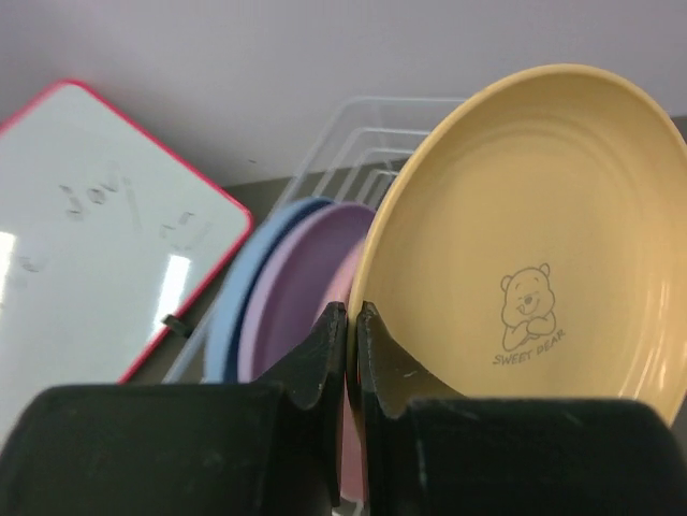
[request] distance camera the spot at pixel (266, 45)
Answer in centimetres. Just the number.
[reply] 45.5
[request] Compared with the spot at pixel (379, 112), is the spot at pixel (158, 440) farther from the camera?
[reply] No.
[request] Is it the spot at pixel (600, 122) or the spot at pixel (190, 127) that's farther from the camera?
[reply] spot at pixel (190, 127)
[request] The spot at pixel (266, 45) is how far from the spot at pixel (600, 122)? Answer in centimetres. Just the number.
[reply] 38.5
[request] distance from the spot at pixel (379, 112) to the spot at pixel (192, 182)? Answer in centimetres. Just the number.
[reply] 25.0
